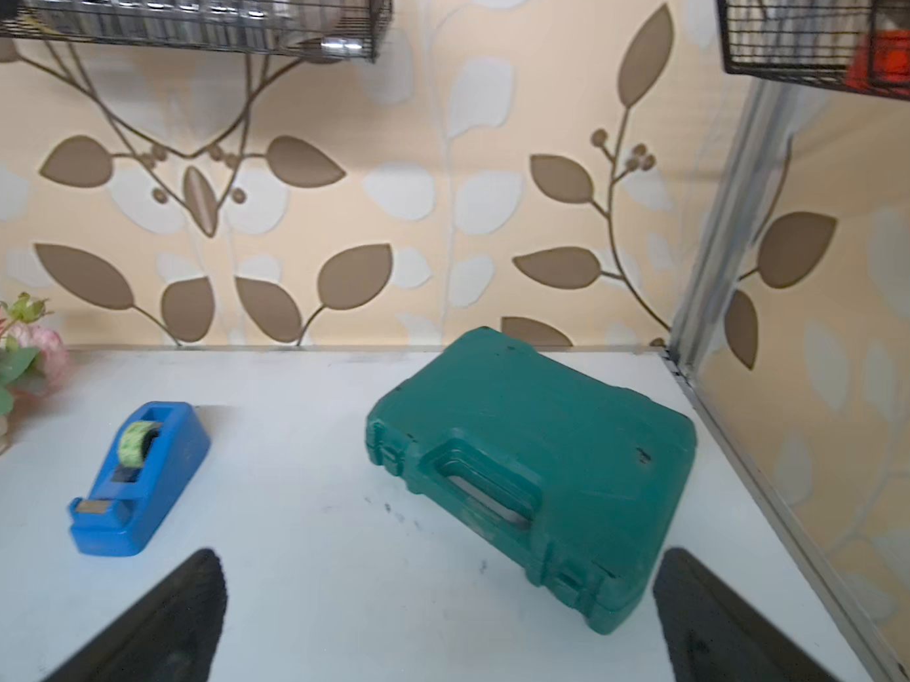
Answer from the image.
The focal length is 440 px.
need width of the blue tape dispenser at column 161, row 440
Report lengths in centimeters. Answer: 7
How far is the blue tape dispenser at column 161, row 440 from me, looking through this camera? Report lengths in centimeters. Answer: 38
